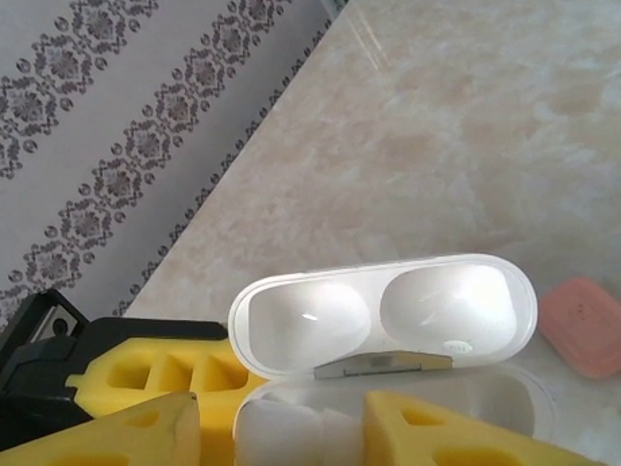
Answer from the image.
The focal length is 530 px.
1. Which has the lower depth value, the marble tabletop @ (494,91) or the coral-red rounded case @ (591,327)? Format: JSON
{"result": "coral-red rounded case"}
2. Which has the lower depth value, the point at (146,95) or the point at (586,454)? Format: JSON
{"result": "point at (586,454)"}
3. Which has the lower depth value, the point at (532,60) or the point at (122,230)? Format: JSON
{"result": "point at (532,60)"}
4. Which has the lower depth value, the point at (423,39) or the point at (80,368)? Format: JSON
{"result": "point at (80,368)"}
